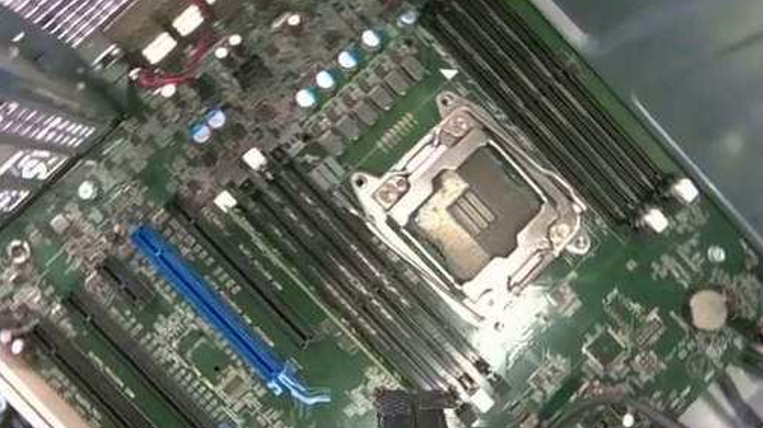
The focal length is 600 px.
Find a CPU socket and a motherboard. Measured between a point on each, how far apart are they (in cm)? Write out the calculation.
CPU socket: pixel (465, 206), depth ≈ 28.5 cm
Motherboard: pixel (391, 194), depth ≈ 27.8 cm
Gap across the image ≈ 3.6 cm
Depth gap = 28.5 − 27.8 = 0.7 cm
Straight-line distance = √(gap across the image² + depth gap²) = √(3.6² + 0.7²) = 3.7 cm
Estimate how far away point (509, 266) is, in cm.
28.3
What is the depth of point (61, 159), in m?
0.259
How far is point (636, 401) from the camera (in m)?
0.264
